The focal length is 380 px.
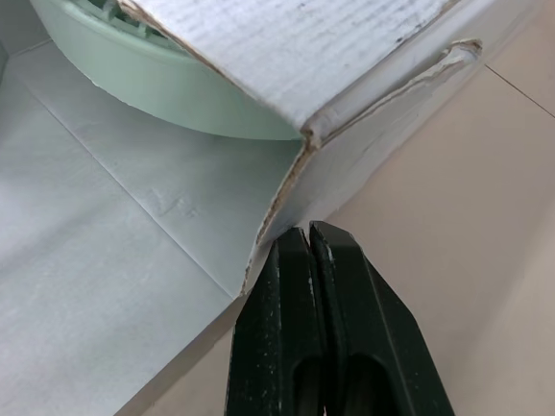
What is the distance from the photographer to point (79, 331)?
102 millimetres

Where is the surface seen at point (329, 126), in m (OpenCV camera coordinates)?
(0.008, -0.013, 0.061)

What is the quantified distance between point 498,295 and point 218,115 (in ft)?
0.386

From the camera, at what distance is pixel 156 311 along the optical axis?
10.7cm

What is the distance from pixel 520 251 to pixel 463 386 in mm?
60

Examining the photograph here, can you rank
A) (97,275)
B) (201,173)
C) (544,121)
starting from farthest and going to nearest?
(544,121)
(201,173)
(97,275)

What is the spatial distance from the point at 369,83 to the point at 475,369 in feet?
0.342

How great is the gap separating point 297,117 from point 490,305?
115 millimetres

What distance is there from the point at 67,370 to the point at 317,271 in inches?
2.87

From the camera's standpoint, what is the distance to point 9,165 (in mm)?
121

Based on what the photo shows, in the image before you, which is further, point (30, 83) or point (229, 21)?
point (30, 83)

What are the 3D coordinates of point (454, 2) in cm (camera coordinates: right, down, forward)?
(3.5, -4.1, 7.4)

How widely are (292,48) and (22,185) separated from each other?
10.2 cm

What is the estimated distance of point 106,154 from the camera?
0.423ft

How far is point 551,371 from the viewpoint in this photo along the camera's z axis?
12.5 cm

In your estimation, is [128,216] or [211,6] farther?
[128,216]

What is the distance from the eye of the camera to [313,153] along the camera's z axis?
2.47 inches

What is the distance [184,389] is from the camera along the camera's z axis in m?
0.100

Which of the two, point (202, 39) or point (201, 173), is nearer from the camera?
point (202, 39)

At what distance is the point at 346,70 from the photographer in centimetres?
6.2

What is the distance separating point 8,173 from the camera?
0.120m

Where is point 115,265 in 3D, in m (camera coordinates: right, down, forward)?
(-0.048, 0.017, 0.111)

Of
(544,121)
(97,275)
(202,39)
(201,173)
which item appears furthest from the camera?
(544,121)
